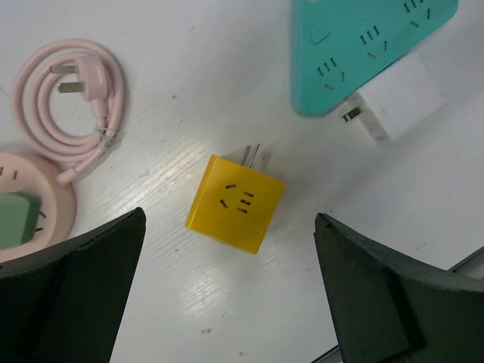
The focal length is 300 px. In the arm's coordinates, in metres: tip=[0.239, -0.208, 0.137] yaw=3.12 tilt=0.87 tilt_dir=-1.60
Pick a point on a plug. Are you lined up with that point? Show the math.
Plug: pixel (232, 209)
Going straight down, the gripper lands at: (233, 206)
Offset right in the picture ≈ -0.001 m
Offset up in the picture ≈ -0.003 m
Picture right, in the arm's axes = (cos(yaw), sin(yaw)) = (cos(3.12), sin(3.12)) = (-1.000, 0.022)
Picture up, in the arm's axes = (-sin(yaw), cos(yaw)) = (-0.022, -1.000)
Move = offset right * picture right + offset up * picture up = -0.001 * (-1.000, 0.022) + (-0.003) * (-0.022, -1.000) = (0.001, 0.003) m
Goal = tip + move = (0.239, -0.208) + (0.001, 0.003) = (0.240, -0.205) m
Length of the move = sqrt(0.001^2 + 0.003^2) = 0.003 m
Lined up (within 0.02 m)? 0.003 < 0.02, so yes
